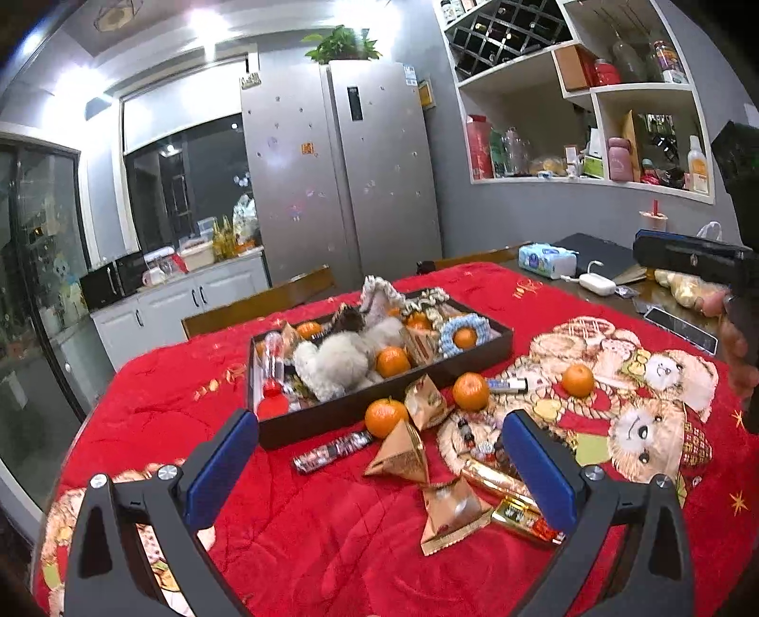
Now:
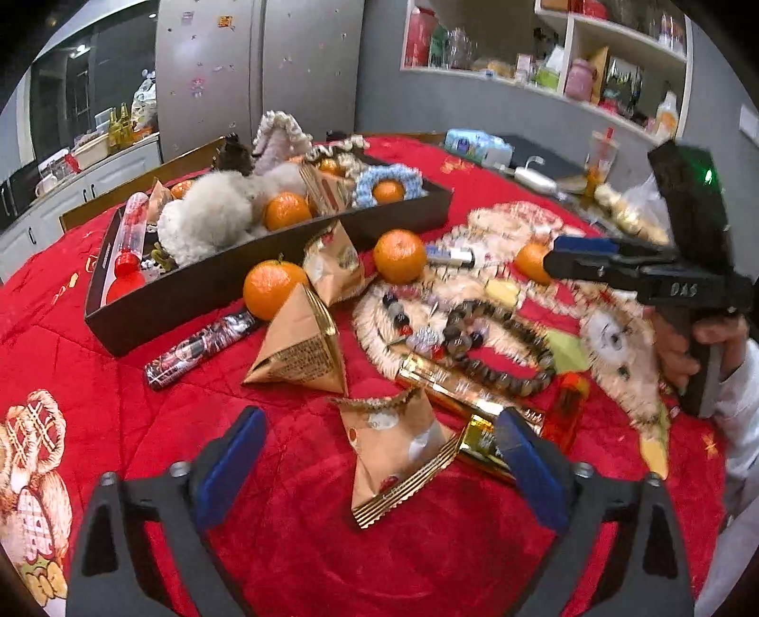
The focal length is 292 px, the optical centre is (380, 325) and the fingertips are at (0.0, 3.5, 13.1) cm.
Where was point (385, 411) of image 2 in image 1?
[445, 488]
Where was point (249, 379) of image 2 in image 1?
[368, 472]
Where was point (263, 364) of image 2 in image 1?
[378, 464]
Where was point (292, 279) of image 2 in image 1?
[398, 414]
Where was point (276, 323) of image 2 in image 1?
[387, 441]
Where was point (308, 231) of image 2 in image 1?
[407, 379]
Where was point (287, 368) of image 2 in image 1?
[392, 467]
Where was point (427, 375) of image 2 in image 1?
[480, 472]
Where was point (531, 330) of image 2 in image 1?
[562, 437]
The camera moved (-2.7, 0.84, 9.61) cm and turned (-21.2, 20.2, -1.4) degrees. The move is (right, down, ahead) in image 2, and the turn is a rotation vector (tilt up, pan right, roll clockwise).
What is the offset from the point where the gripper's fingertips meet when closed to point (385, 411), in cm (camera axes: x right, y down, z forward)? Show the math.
In image 1: (445, 488)
Lens distortion: too large to triangulate
Depth ≈ 10.2 cm
Right of the camera = (x − centre x) × depth / focal length = (385 − 380) × 10.2 / 292 = 0.2 cm
Down from the camera = (y − centre y) × depth / focal length = (411 − 325) × 10.2 / 292 = 3.0 cm
Offset = (right, down, depth) − fingertips = (0.2, 3.0, 10.2) − (0.0, 3.5, 13.1) = (0.2, -0.5, -2.9) cm
Would closing now pinch that exact spot? maybe
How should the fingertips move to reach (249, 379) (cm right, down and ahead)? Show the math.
In image 1: (368, 472)
Lens distortion: too large to triangulate
Depth ≈ 13.2 cm
Right of the camera ≈ -6.5 cm
Down from the camera ≈ 2.7 cm
Offset = (right, down, depth) − fingertips = (-6.5, 2.7, 13.2) − (0.0, 3.5, 13.1) = (-6.5, -0.8, 0.1) cm
Would closing now pinch that exact spot? no
